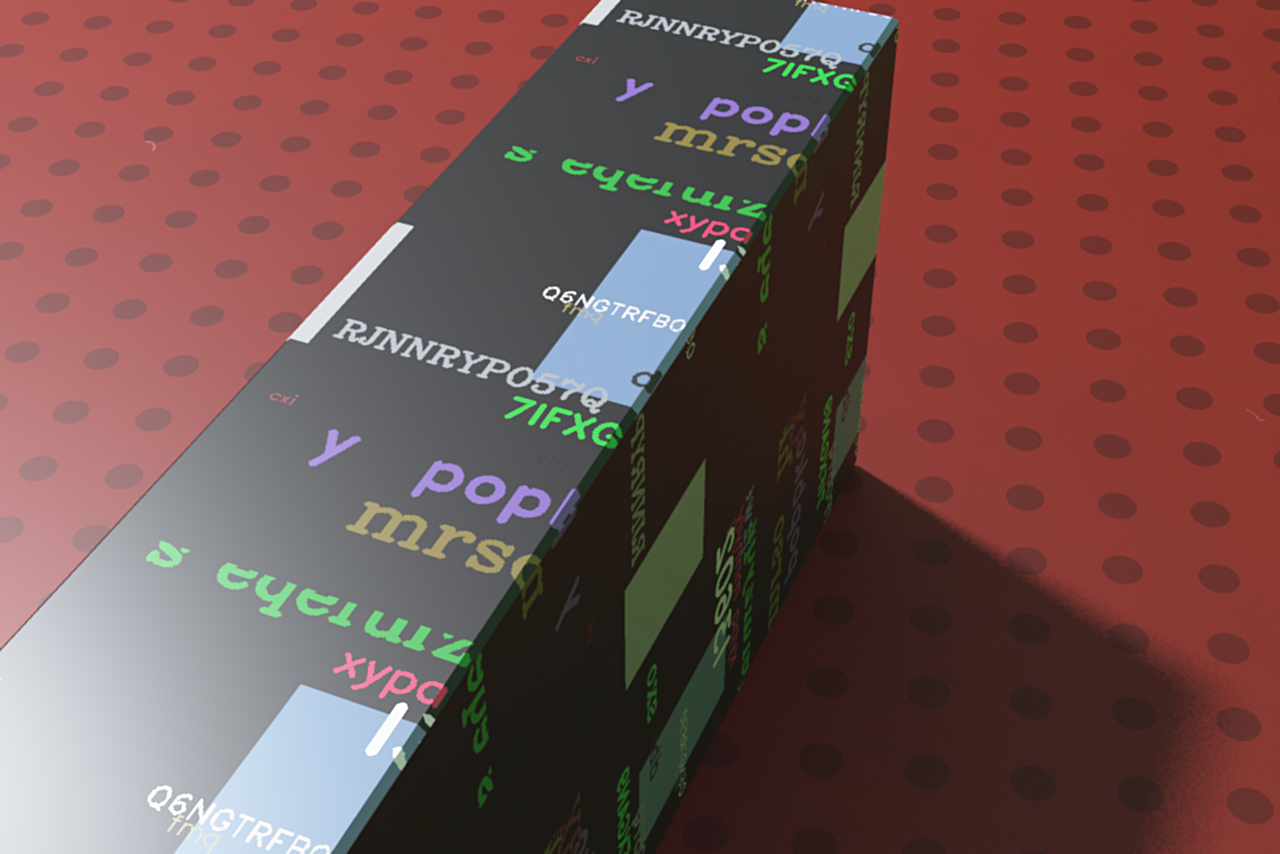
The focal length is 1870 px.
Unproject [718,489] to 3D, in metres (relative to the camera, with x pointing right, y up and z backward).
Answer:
(0.010, -0.008, -0.233)

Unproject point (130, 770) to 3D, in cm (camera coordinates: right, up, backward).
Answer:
(-4.3, -2.9, -15.8)

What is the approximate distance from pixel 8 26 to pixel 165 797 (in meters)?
0.314

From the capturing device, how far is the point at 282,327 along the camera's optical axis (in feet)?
1.117

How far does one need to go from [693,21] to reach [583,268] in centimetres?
5.9

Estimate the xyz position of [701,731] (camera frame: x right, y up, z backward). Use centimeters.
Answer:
(0.8, -4.2, -25.8)

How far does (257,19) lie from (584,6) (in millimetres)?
75

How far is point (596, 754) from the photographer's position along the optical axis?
0.698 feet

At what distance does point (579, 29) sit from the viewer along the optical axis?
255 mm

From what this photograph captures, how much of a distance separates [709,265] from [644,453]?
2.6 centimetres

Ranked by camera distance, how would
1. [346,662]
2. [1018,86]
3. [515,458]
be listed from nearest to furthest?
1. [346,662]
2. [515,458]
3. [1018,86]

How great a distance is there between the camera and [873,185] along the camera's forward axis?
27.0 cm

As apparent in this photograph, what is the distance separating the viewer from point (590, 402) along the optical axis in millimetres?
195

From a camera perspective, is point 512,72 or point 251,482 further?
point 512,72

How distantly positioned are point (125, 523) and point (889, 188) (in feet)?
0.738

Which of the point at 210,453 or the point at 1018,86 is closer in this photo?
the point at 210,453

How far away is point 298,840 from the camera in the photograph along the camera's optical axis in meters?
0.153

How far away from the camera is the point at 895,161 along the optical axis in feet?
1.253

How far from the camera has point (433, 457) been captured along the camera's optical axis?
0.188 m

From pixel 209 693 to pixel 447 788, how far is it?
0.91 inches

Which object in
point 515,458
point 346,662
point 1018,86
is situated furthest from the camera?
point 1018,86

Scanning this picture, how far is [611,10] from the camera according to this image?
0.850ft
